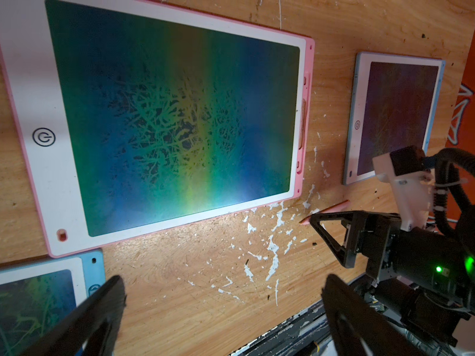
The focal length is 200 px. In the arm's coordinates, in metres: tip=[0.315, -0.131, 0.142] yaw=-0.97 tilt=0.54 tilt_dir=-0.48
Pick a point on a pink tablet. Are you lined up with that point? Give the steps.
Pink tablet: pixel (160, 98)
Where the gripper would land: (166, 202)
Gap right in the image: about 0.001 m
Gap up in the image: about 0.093 m
Image right, in the arm's axes = (cos(yaw), sin(yaw)) = (cos(-0.97), sin(-0.97)) = (0.565, -0.825)
Image up, in the arm's axes = (-sin(yaw), cos(yaw)) = (0.825, 0.565)
Move = gap right * image right + gap up * image up = 0.001 * (0.565, -0.825) + 0.093 * (0.825, 0.565) = (0.077, 0.052) m
Goal = tip + move = (0.315, -0.131) + (0.077, 0.052) = (0.392, -0.079) m
Distance to move = sqrt(0.077^2 + 0.052^2) = 0.093 m
Lined up (within 0.02 m)? 0.093 >= 0.02, so no
